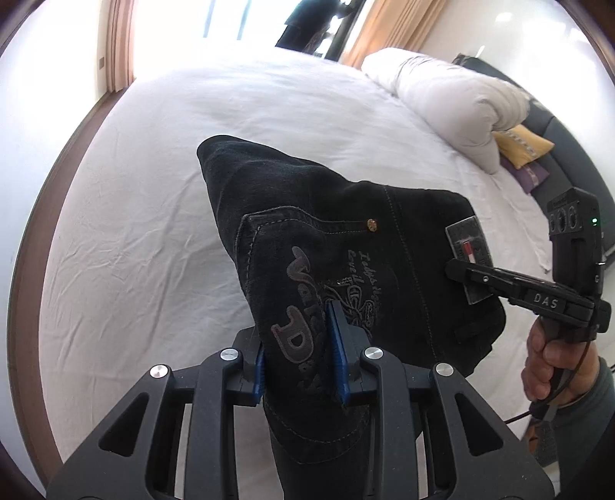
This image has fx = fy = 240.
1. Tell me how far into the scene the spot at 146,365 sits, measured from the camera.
4.4 inches
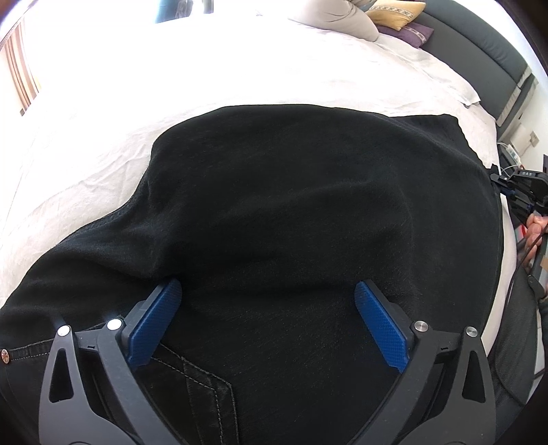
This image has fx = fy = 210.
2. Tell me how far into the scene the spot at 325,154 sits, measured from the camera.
6.1 inches
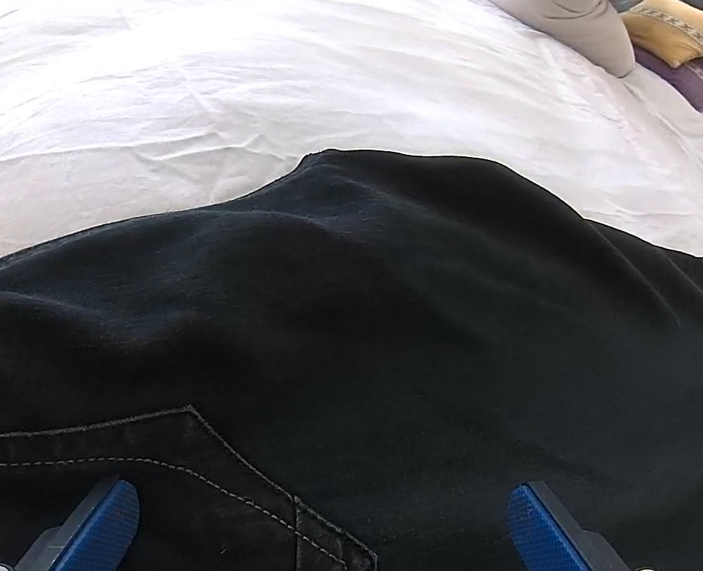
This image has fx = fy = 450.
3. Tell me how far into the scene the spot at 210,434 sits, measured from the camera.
4.7 inches
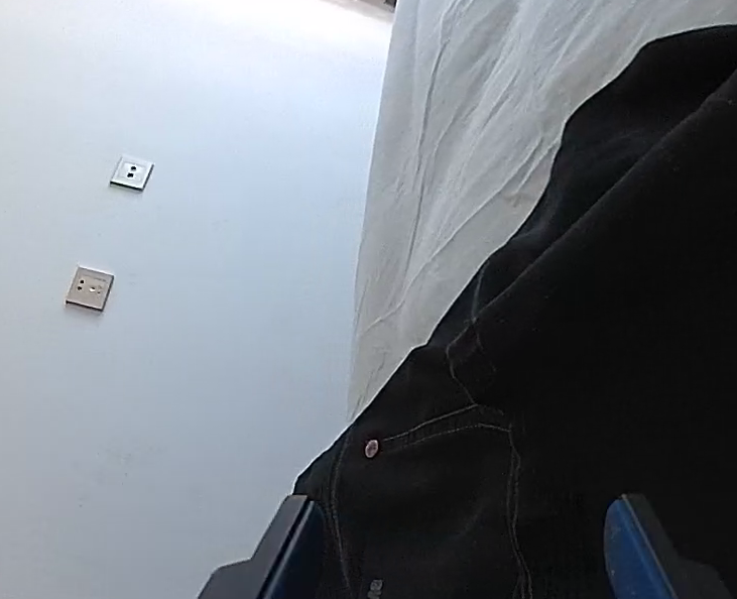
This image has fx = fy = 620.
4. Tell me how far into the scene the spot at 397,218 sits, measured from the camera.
20.7 inches
